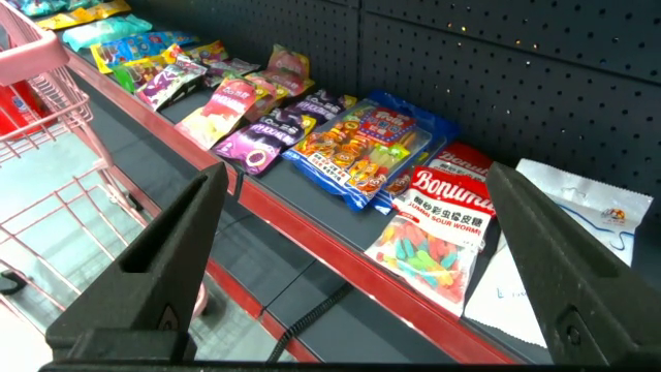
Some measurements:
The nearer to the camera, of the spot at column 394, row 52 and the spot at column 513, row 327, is the spot at column 513, row 327.
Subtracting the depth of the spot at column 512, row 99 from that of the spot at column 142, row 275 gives -40.3 centimetres.
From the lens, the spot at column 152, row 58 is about 79.6 centimetres away.
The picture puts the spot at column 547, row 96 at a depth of 45.0 centimetres.
